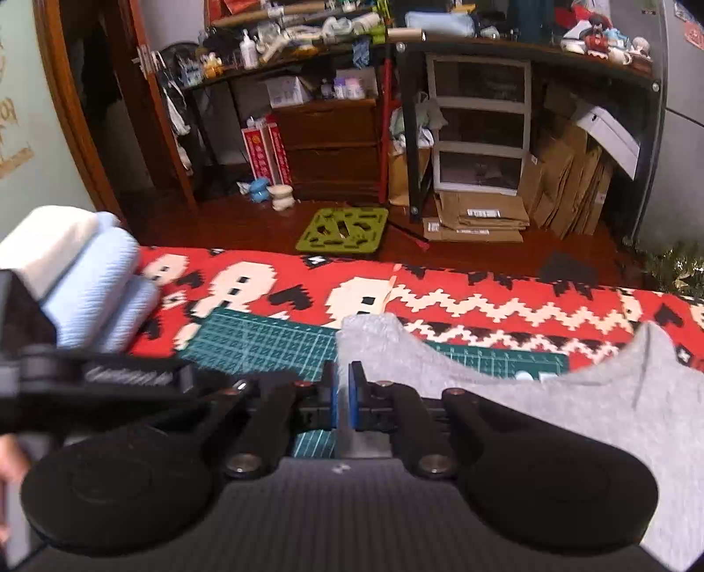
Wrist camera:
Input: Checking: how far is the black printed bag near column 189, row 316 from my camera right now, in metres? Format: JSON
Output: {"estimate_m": null}
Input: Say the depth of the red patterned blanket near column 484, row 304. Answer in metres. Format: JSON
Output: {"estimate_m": 0.25}
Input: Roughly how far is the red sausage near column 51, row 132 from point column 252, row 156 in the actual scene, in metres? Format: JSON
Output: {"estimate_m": null}
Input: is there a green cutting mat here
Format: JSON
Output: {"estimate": true}
